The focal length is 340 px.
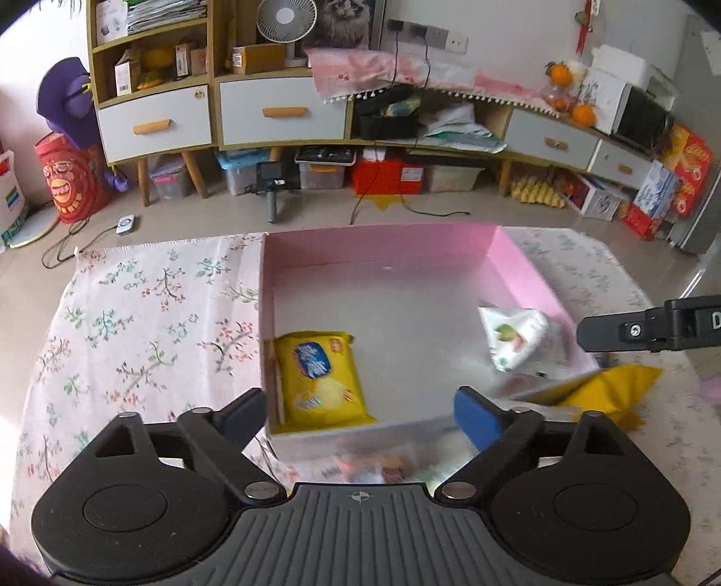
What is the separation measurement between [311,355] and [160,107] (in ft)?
3.006

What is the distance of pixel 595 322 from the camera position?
0.141 m

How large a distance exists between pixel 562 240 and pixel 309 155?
78.9 centimetres

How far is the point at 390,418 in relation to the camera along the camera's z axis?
23.2 centimetres

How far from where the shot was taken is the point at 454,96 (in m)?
0.923

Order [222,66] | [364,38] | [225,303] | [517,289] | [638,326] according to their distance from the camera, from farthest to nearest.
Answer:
[364,38]
[222,66]
[517,289]
[225,303]
[638,326]

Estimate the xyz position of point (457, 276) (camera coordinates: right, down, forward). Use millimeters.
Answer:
(100, -36, 344)

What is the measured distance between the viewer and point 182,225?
0.890 m

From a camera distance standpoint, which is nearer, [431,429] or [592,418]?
[592,418]

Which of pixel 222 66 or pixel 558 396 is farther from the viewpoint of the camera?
pixel 222 66

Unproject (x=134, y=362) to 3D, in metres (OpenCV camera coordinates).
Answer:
(-0.196, 0.044, 0.239)

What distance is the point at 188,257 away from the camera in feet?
1.080

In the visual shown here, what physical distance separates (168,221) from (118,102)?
42.4cm

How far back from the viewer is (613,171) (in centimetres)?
110.9

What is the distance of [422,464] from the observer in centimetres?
20.1

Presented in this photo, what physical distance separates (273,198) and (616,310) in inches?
34.03

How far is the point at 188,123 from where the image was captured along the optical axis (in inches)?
29.70

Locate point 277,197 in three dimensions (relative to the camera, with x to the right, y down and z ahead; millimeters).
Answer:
(-272, -367, 1021)

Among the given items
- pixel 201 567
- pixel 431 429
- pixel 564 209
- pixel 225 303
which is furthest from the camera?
pixel 564 209

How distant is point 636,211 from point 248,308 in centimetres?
186.2

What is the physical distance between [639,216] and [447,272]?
65.42 inches

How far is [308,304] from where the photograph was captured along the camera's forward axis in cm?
29.8

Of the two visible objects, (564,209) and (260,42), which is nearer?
(260,42)
